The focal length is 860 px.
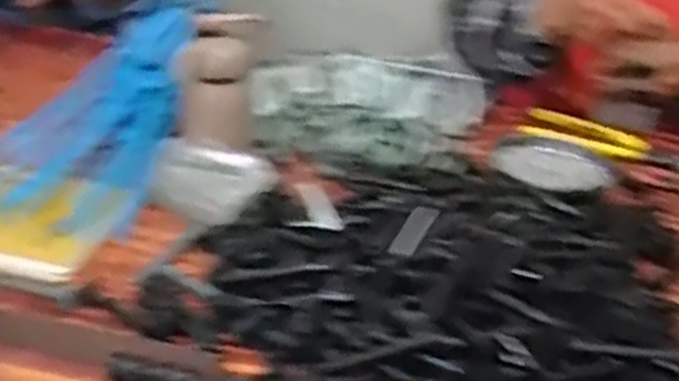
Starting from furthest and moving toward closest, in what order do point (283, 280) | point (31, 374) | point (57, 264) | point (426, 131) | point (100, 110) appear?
point (426, 131) > point (100, 110) > point (57, 264) > point (283, 280) > point (31, 374)

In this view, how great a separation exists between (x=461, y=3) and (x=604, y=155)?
379mm

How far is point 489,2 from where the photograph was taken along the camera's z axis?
1.246 metres

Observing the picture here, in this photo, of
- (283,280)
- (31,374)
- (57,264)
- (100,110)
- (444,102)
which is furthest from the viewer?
(444,102)

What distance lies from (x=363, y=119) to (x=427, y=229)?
26.5 cm

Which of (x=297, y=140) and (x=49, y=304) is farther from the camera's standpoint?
(x=297, y=140)

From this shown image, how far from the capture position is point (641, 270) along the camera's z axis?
0.816 metres

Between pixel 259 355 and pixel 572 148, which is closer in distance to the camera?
pixel 259 355

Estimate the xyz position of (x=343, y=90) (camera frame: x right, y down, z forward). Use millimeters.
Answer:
(6, -139, 1188)

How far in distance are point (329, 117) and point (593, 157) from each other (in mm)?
335

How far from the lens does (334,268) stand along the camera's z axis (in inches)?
28.73

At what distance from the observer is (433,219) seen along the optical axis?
81.2 centimetres

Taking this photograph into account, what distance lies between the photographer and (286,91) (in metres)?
1.129

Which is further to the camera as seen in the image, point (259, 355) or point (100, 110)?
point (100, 110)

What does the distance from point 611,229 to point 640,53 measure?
0.309 m

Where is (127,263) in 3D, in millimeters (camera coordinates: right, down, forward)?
(-200, 69, 806)

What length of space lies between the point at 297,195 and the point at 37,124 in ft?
0.945

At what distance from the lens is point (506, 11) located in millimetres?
1188

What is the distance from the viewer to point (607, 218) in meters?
0.892

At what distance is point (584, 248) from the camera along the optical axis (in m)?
0.814

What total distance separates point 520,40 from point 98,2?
0.694m

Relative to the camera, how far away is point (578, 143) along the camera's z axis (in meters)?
1.086

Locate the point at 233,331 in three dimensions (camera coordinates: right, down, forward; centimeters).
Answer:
(-8.7, 11.6, 70.4)
